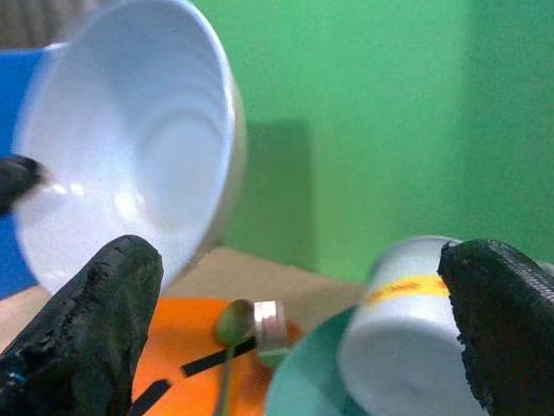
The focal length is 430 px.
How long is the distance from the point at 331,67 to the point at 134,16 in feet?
0.702

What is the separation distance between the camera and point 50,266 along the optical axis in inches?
10.35

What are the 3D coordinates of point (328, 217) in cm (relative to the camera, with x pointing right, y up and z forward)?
(5.5, -1.0, 46.8)

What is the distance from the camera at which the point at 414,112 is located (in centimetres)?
37.7

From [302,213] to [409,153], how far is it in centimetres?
14.6

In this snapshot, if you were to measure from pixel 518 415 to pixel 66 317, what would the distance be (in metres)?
0.076

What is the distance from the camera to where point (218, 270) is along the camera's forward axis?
536mm

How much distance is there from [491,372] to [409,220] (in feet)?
1.097

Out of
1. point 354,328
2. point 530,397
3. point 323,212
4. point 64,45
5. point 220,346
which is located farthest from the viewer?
point 323,212

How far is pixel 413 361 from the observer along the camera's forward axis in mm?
198

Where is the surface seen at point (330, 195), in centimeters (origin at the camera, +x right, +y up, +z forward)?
(5.6, 1.2, 45.9)

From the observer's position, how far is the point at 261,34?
467mm

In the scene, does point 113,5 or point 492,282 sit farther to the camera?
point 113,5

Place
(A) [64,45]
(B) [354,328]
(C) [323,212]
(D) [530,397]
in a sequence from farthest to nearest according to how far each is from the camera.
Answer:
(C) [323,212] > (A) [64,45] > (B) [354,328] > (D) [530,397]

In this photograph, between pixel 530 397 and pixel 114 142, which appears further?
pixel 114 142

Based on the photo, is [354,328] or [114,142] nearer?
[354,328]

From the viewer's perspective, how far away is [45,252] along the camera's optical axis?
0.878 ft

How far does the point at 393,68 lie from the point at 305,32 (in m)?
0.104

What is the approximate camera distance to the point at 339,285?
46.4cm

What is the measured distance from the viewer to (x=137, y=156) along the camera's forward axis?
30.3 centimetres

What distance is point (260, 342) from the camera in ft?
1.108

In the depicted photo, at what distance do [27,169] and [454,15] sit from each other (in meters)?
0.325

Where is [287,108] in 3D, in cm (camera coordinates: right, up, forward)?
(1.0, 10.6, 46.9)
